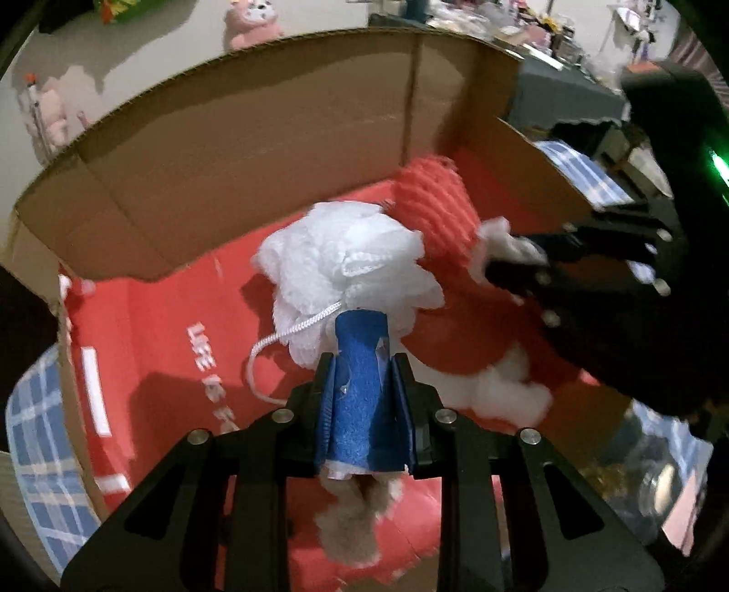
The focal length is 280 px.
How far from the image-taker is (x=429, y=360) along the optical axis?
0.556ft

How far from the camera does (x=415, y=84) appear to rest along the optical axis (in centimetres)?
15.6

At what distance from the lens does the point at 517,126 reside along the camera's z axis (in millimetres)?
561

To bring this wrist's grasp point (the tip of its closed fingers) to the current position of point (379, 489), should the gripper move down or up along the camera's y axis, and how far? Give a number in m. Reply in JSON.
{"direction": "down", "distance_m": 0.066}

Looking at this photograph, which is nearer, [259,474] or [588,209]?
[259,474]

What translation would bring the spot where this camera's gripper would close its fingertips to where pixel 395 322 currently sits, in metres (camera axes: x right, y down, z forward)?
(0.019, -0.018, 0.022)

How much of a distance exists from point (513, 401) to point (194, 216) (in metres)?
0.238

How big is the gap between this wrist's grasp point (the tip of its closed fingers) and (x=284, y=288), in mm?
55

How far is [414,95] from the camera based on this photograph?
0.165 m

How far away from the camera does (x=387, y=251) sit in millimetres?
146

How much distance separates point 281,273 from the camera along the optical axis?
0.472ft

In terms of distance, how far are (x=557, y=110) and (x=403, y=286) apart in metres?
0.922

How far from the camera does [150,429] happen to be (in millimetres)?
123

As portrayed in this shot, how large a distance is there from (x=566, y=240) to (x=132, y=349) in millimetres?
278

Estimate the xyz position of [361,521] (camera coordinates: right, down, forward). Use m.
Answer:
(-0.001, 0.114, 0.104)

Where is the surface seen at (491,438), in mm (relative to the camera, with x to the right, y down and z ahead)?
(39, 44, 70)

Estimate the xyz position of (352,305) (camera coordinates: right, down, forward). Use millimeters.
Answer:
(-5, 7, 140)

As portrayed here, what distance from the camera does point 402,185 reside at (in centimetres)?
17.7

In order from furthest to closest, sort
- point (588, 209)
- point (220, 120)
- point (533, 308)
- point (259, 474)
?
1. point (533, 308)
2. point (588, 209)
3. point (220, 120)
4. point (259, 474)

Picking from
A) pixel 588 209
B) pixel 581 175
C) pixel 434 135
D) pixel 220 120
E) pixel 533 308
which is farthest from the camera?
pixel 581 175

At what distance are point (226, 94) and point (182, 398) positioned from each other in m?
0.185

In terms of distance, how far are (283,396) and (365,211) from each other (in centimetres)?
11.9

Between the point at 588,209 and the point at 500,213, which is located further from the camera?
the point at 500,213

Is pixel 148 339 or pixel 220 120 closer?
pixel 220 120

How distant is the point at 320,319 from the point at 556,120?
3.249 feet

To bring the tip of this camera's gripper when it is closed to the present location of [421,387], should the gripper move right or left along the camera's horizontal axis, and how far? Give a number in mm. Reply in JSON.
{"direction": "right", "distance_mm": 21}

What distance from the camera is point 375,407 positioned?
98 mm
